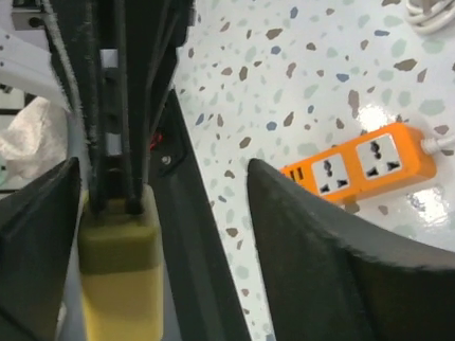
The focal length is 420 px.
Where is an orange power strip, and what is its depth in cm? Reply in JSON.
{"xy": [385, 160], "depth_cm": 35.9}
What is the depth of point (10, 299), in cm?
8.4
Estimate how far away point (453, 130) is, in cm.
35.0
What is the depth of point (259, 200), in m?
0.13
